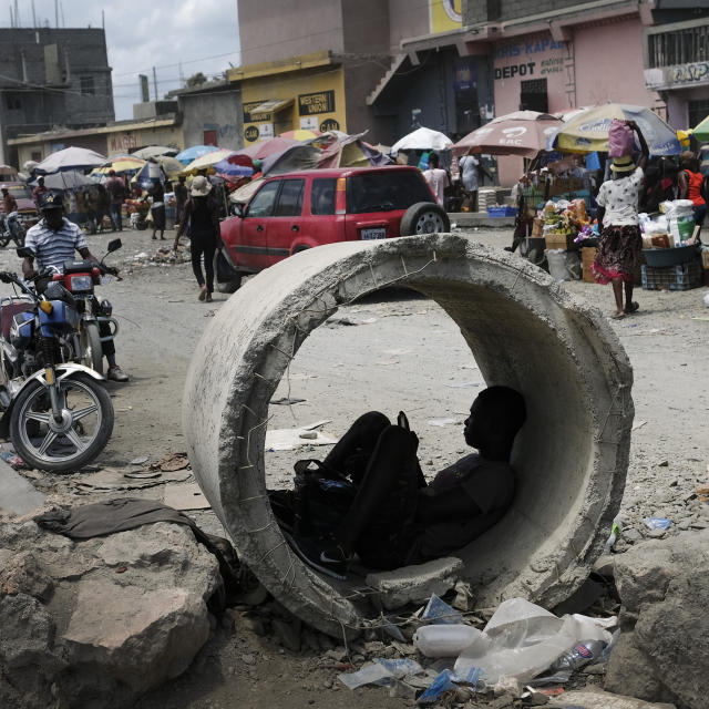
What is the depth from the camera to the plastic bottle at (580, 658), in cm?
406.6
